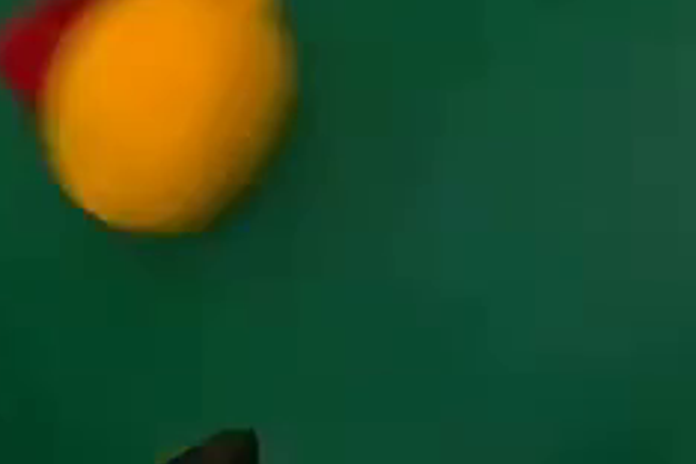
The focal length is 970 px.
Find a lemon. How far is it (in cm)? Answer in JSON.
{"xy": [171, 93], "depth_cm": 22.6}
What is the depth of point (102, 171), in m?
0.23
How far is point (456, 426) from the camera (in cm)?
27.1
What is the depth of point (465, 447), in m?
0.27
